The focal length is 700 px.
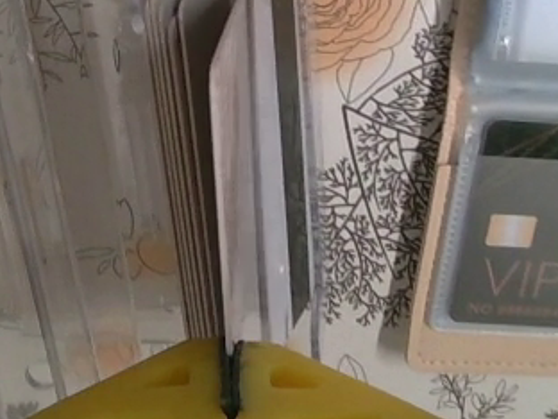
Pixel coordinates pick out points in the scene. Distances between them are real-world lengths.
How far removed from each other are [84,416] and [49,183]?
4.19 inches

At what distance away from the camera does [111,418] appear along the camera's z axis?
7.3 cm

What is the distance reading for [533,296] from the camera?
181mm

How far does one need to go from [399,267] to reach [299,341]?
1.26 inches

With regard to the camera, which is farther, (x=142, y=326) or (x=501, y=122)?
(x=142, y=326)

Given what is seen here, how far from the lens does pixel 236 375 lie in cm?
8.3

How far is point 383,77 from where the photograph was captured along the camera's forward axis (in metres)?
0.16

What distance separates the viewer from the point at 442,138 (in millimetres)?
164

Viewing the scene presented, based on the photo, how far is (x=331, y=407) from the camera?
76 millimetres

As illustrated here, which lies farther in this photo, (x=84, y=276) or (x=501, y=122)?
(x=84, y=276)

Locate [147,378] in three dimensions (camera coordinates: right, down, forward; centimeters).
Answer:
(-1.5, 1.9, 8.1)

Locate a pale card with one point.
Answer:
(229, 140)

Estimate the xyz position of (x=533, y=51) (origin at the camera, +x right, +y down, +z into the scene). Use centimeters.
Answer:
(5.5, -3.4, 15.2)

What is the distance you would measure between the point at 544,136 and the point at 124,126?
96mm

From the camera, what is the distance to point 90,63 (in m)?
0.15

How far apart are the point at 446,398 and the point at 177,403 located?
14.5 cm

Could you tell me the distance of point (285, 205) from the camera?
0.14 metres

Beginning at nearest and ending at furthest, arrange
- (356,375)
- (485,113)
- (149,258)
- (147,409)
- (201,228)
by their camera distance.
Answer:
(147,409)
(201,228)
(485,113)
(149,258)
(356,375)
